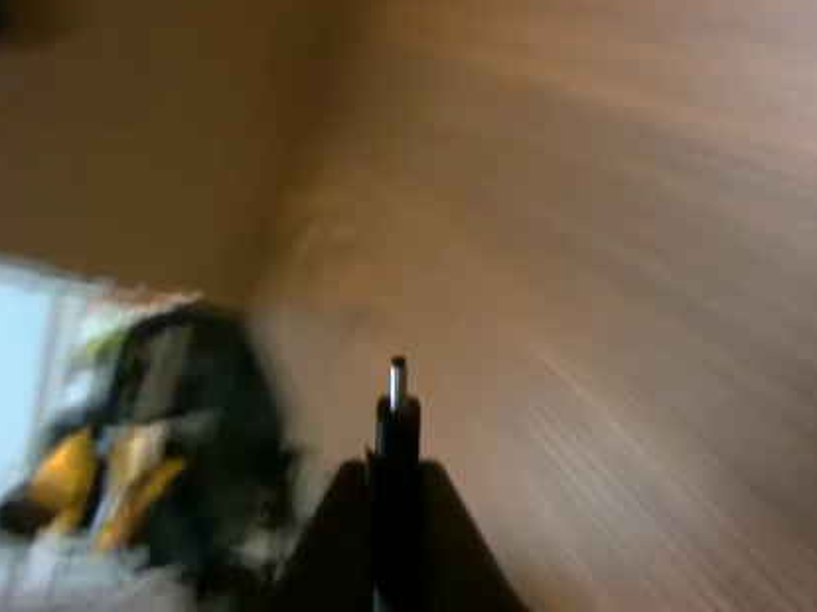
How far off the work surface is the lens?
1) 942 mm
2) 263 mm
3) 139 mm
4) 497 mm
2
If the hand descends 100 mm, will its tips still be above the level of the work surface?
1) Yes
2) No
1
